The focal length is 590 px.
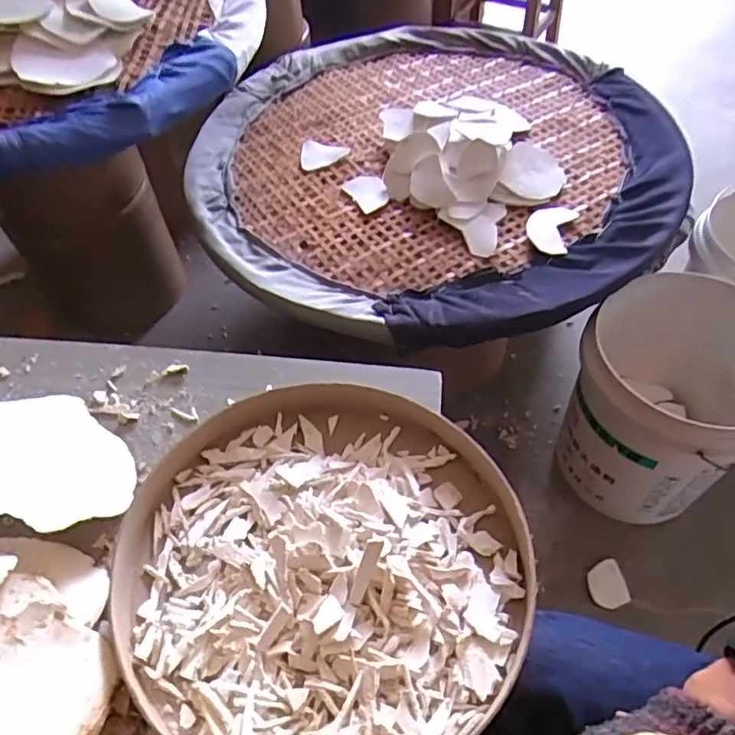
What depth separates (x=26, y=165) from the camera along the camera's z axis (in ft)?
2.595

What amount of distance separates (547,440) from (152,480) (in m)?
0.802

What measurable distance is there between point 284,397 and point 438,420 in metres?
0.141

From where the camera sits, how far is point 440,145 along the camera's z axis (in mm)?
963

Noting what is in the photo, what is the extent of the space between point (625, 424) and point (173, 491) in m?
0.604

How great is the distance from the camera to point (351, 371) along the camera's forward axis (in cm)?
59.7

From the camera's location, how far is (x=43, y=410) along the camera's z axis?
55.4 centimetres

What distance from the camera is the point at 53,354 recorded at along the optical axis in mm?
619

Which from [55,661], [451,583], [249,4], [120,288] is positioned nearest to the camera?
[55,661]

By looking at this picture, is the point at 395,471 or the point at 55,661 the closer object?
the point at 55,661

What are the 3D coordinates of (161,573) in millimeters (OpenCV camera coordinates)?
(-158, 158, 452)

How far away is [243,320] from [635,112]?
835 millimetres

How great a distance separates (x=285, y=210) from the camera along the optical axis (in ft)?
3.321

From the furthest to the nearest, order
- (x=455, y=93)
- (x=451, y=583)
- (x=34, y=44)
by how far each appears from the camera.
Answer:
(x=455, y=93) > (x=34, y=44) > (x=451, y=583)

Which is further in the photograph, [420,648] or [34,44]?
[34,44]

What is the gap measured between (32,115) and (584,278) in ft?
2.679

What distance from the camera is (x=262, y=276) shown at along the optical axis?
0.913m

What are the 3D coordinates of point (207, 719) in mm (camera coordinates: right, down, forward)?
(-104, 229, 384)

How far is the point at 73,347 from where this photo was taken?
62.4cm

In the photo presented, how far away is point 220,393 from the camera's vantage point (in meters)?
0.579

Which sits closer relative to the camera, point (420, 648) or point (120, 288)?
point (420, 648)

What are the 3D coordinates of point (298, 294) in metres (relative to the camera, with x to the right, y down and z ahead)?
(-0.102, -0.109, 0.880)

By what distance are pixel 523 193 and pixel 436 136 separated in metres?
0.169
